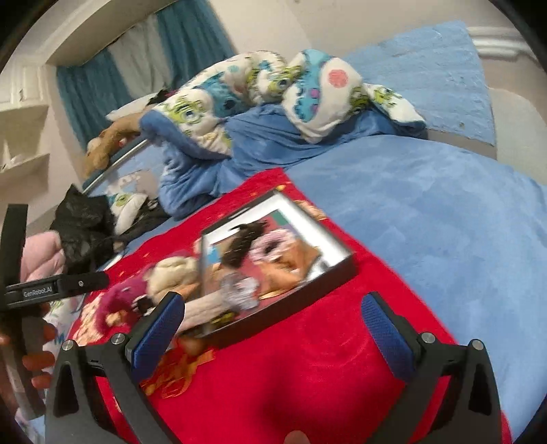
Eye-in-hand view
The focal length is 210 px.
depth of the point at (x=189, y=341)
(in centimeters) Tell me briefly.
From where the picture was taken, the point at (x=189, y=341) is about 23.3 cm away.
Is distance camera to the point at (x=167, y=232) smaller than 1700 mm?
yes
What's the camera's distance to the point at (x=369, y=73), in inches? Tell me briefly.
Looking through the camera, the point at (x=369, y=73) is about 26.5 in away.
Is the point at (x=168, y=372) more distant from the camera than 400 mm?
no
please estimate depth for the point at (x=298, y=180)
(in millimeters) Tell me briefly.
From where the picture was taken, the point at (x=298, y=180) is about 607 mm away.
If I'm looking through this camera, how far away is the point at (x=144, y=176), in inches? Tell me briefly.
The distance between the lens and the point at (x=144, y=176) is 47.6 in.
